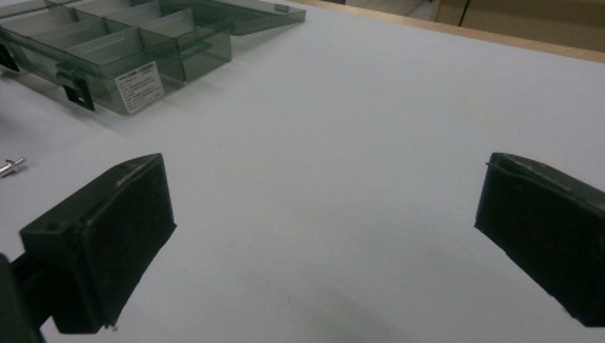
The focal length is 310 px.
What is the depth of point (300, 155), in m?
0.208
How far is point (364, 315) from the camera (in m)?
0.133
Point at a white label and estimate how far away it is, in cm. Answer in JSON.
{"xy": [139, 82], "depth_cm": 23.0}
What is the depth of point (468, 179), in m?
0.192
